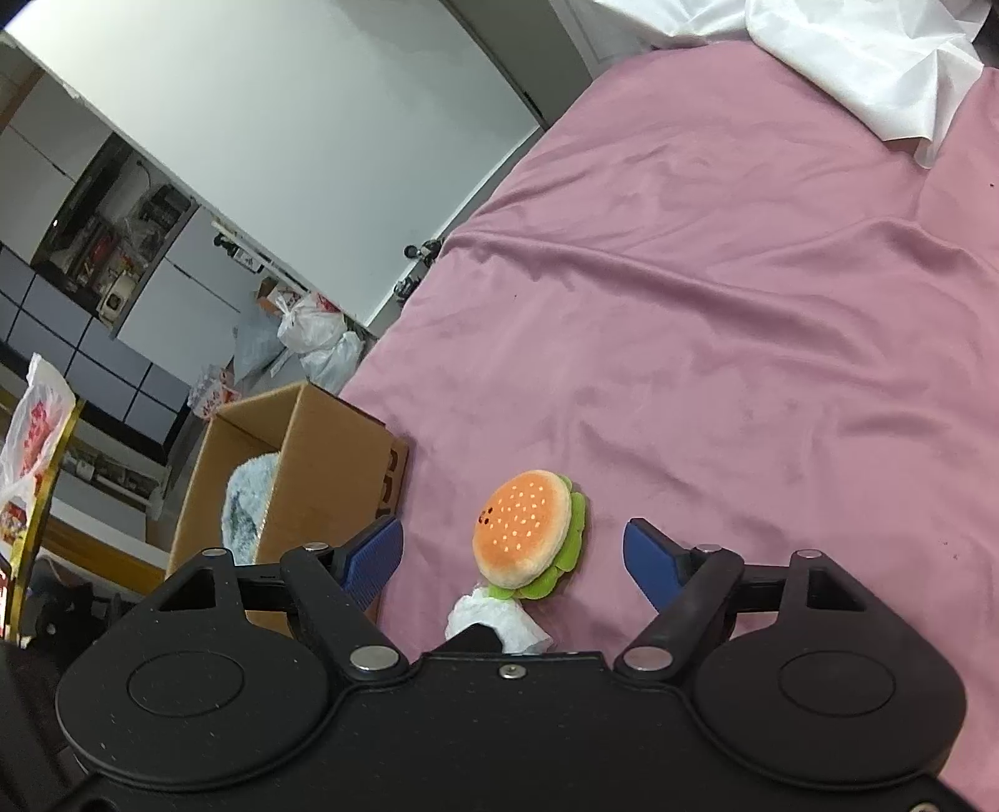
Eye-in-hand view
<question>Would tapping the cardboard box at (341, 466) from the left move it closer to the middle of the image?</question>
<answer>Yes.</answer>
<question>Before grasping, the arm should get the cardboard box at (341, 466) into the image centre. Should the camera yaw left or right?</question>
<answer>Left.</answer>
